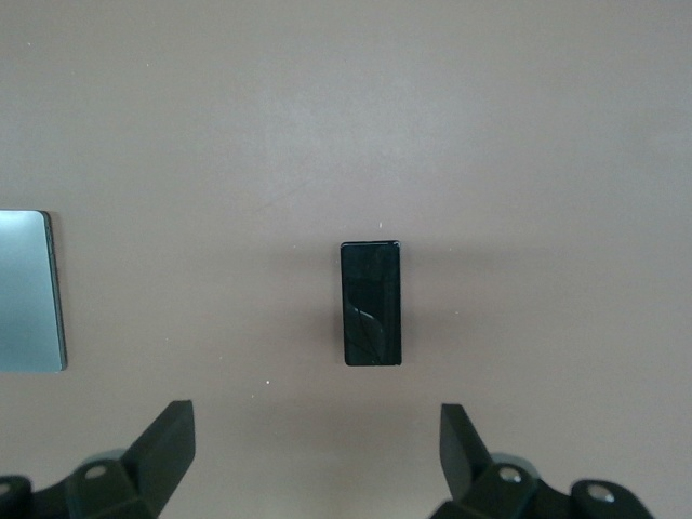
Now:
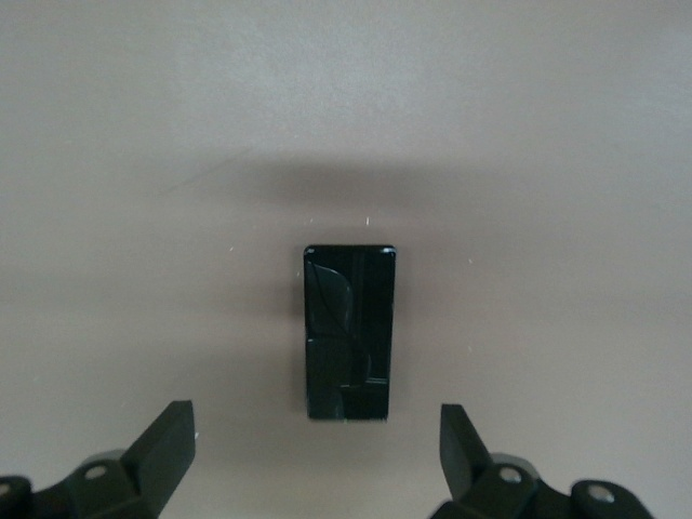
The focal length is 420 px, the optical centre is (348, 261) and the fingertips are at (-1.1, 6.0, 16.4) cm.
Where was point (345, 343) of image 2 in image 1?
[369, 310]
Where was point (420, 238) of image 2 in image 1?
[416, 235]
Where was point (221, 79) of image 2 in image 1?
[289, 143]
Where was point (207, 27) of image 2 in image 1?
[281, 116]
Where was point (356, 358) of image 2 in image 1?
[377, 319]
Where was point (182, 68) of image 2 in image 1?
[267, 139]
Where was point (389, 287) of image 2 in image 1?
[397, 268]
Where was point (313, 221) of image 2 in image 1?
[345, 226]
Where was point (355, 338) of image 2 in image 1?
[376, 307]
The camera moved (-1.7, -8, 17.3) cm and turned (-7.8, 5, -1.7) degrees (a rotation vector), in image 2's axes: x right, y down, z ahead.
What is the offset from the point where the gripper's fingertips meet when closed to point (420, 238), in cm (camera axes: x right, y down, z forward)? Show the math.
Same point in image 1: (416, 235)
Lens distortion: small
Without the rotation = (416, 235) rotated by (7.8, -5, 1.7) degrees = (381, 179)
Disparity in y = 179 − 238 = -59 px
Pixels from centre = 179 − 261 = -82 px
Depth = (focal length × move down − pixels from centre × move ahead) ÷ disparity = (420 × (-8) − (-82) × 17.3) ÷ (-59) = (-3360 − (-1418.6)) ÷ (-59) = -1941.4 ÷ (-59) = 32.9 cm
Right of the camera = (x − centre x) × depth ÷ focal length = (420 − 348) × 32.9 ÷ 420 = 5.6 cm
Down from the camera = (y − centre y) × depth ÷ focal length = (238 − 261) × 32.9 ÷ 420 = -1.8 cm
From the fingertips = (right, down, depth) − fingertips = (5.6, -1.8, 32.9) − (-1.1, 6.0, 16.4) = (6.7, -7.8, 16.5) cm
Between the fingers? no
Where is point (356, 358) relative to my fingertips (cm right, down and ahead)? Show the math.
Same point in image 1: (377, 319)
Lens distortion: small
Without the rotation = (377, 319) rotated by (7.8, -5, 1.7) degrees = (339, 262)
Disparity in y = 262 − 358 = -96 px
Pixels from centre = 262 − 261 = 1 px
Depth = (focal length × move down − pixels from centre × move ahead) ÷ disparity = (420 × (-8) − 1 × 17.3) ÷ (-96) = (-3360 − 17.3) ÷ (-96) = -3377.3 ÷ (-96) = 35.2 cm
Right of the camera = (x − centre x) × depth ÷ focal length = (356 − 348) × 35.2 ÷ 420 = 0.7 cm
Down from the camera = (y − centre y) × depth ÷ focal length = (358 − 261) × 35.2 ÷ 420 = 8.1 cm
From the fingertips = (right, down, depth) − fingertips = (0.7, 8.1, 35.2) − (-1.1, 6.0, 16.4) = (1.8, 2.1, 18.8) cm
Between the fingers? no
